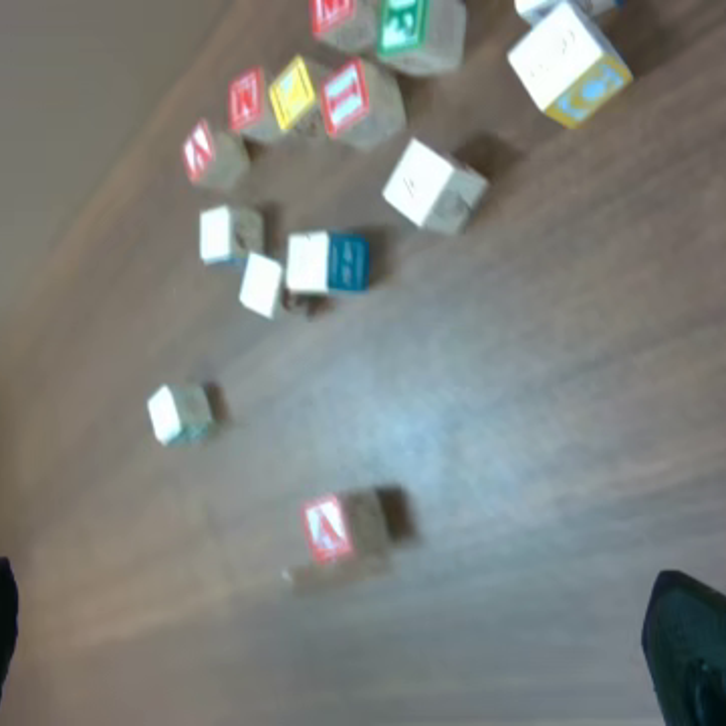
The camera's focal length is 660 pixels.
Question: Does a push to the left in the image carry the yellow-faced cube near x=567, y=63 toward or away from the picture cube near x=432, y=190?
Answer: toward

Question: Which way, right or left in the camera's view, would the picture cube near x=432, y=190 move if kicked on the side turned away from the yellow-faced cube near x=567, y=63?
Answer: right

